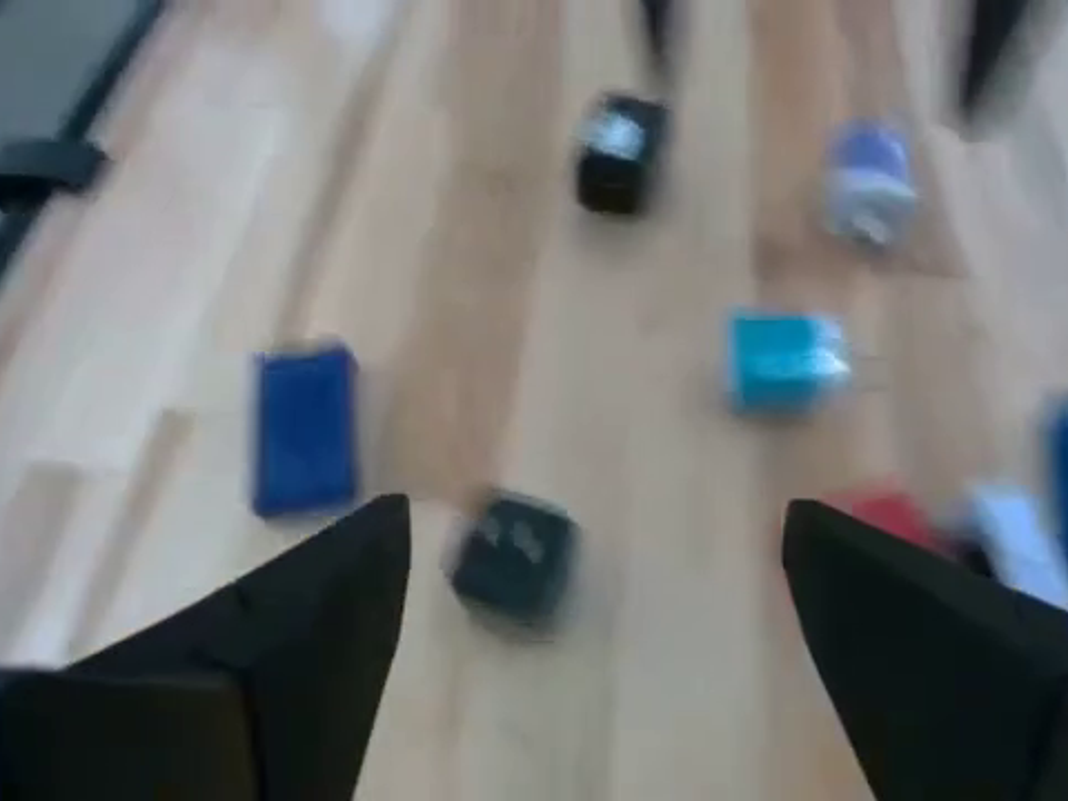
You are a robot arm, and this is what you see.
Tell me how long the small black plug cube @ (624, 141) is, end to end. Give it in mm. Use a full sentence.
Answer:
Based on the photo, the length of the small black plug cube @ (624, 141) is estimated at 46mm.
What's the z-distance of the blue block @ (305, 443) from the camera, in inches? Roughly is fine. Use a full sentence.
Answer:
The distance between the lens and the blue block @ (305, 443) is 10in.
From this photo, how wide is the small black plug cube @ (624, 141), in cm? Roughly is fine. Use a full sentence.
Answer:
The real-world width of the small black plug cube @ (624, 141) is close to 3cm.
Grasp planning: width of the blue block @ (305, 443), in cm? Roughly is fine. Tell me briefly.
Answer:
Measured across, the blue block @ (305, 443) comes to 4cm.
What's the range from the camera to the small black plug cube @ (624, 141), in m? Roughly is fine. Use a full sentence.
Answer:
Looking through the camera, the small black plug cube @ (624, 141) is about 0.28m away.
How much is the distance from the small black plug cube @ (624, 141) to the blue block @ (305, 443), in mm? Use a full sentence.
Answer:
The distance from the small black plug cube @ (624, 141) to the blue block @ (305, 443) is 167mm.
